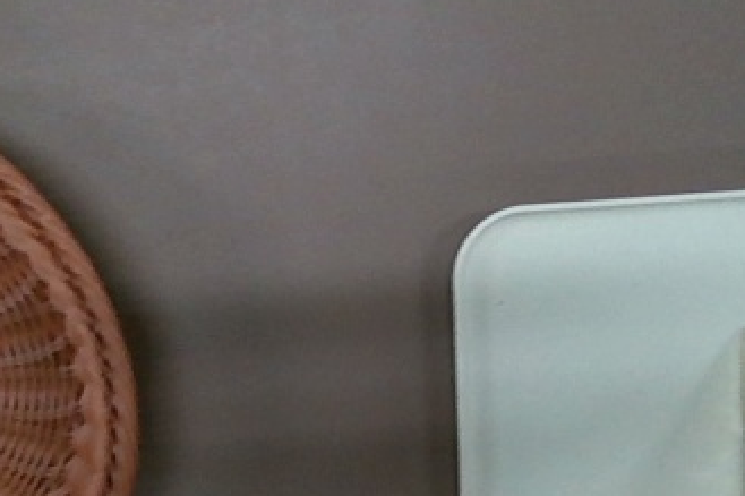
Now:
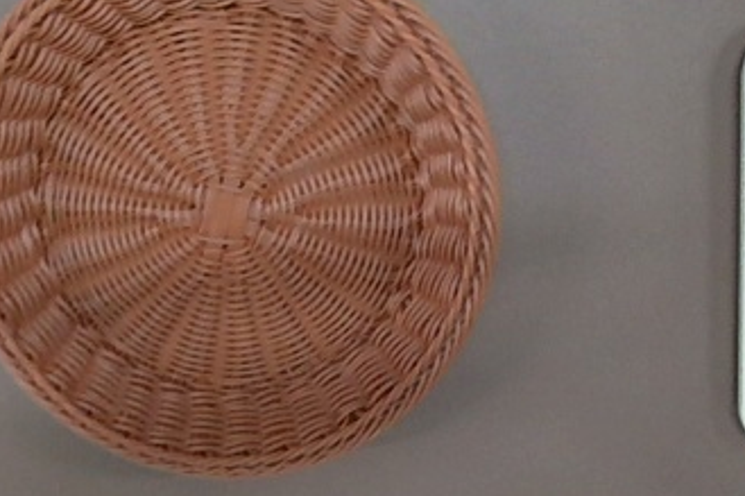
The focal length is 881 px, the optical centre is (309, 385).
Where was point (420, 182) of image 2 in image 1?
[75, 370]
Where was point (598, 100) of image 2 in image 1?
[292, 290]
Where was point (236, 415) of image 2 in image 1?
out of view
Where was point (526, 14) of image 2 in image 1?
[205, 190]
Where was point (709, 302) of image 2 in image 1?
out of view
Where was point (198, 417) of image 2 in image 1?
out of view
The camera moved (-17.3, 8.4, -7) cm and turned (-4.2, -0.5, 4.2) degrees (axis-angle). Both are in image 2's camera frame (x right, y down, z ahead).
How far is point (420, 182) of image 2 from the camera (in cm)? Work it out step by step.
Match in image 1: (75, 370)
Lens distortion: small
With the camera's turn undone = (75, 370) rotated by (4.2, 0.5, -4.2) degrees = (80, 322)
Parallax in x = 80 − 420 = -340 px
Pixels from centre = 80 − 309 = -229 px
Depth = (focal length × move right − pixels from centre × move ahead) ÷ parallax = (881 × (-17.3) − (-229) × (-7)) ÷ (-340) = (-15241.3 − 1603) ÷ (-340) = -16844.3 ÷ (-340) = 49.5 cm
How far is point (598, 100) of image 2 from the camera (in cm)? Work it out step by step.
Match in image 1: (292, 290)
Lens distortion: small
With the camera's turn undone = (292, 290) rotated by (4.2, 0.5, -4.2) degrees = (290, 225)
Parallax in x = 290 − 598 = -308 px
Pixels from centre = 290 − 309 = -19 px
Depth = (focal length × move right − pixels from centre × move ahead) ÷ parallax = (881 × (-17.3) − (-19) × (-7)) ÷ (-308) = (-15241.3 − 133) ÷ (-308) = -15374.3 ÷ (-308) = 49.9 cm
